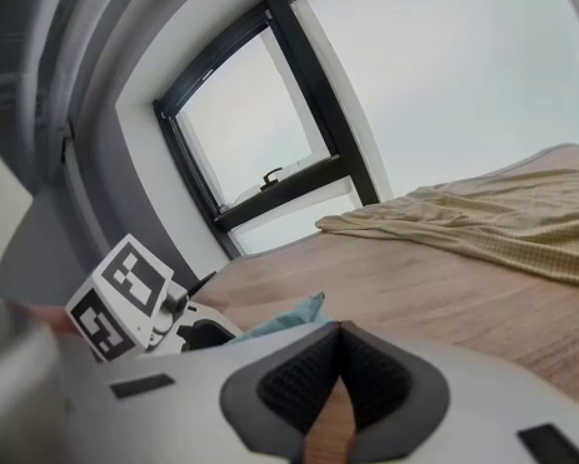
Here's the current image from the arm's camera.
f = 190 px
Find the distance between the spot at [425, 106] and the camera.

about 22.4 inches

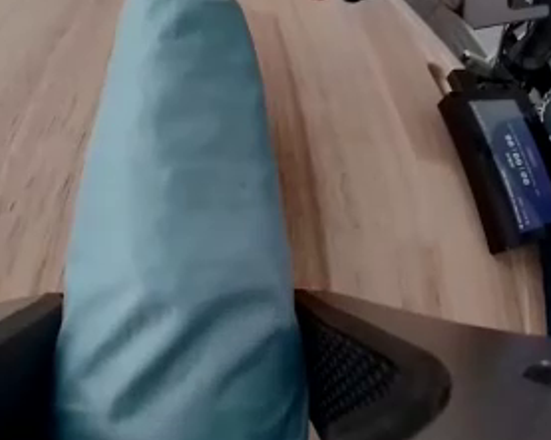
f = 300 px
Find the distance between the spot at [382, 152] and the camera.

about 7.3 inches

